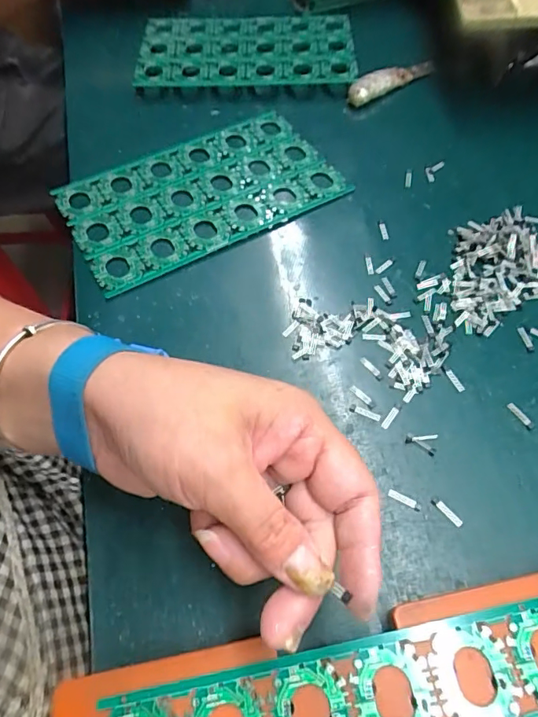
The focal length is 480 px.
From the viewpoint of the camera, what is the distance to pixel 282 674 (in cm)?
20.0

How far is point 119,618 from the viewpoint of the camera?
0.744ft

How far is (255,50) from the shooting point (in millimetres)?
493

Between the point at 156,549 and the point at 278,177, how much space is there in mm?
293

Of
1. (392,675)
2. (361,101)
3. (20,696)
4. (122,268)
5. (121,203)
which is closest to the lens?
(392,675)

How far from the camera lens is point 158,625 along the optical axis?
22.6 cm

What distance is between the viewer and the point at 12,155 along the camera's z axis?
613 mm

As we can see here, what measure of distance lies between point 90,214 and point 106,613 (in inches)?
10.87

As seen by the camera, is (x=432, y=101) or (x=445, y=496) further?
(x=432, y=101)

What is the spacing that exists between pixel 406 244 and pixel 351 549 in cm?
24.4

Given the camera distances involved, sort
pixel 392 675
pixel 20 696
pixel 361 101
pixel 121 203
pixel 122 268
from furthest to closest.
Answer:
1. pixel 361 101
2. pixel 121 203
3. pixel 122 268
4. pixel 20 696
5. pixel 392 675

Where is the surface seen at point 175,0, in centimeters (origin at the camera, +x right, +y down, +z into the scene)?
(-12.5, -47.6, 64.1)

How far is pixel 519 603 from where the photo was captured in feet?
0.692

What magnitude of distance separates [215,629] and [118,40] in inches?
24.62

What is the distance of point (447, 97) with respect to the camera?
47.2 centimetres

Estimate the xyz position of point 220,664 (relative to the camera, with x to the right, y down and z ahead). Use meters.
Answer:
(-0.020, 0.129, 0.203)

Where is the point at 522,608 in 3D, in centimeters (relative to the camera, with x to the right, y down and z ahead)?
(11.0, 10.9, 21.0)

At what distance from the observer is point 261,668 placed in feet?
0.661

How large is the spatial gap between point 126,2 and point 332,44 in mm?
243

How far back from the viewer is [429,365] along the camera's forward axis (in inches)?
11.55

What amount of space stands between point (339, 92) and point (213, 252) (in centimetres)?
23.5

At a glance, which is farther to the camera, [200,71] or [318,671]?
[200,71]

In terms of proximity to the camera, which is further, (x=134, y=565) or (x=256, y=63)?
(x=256, y=63)
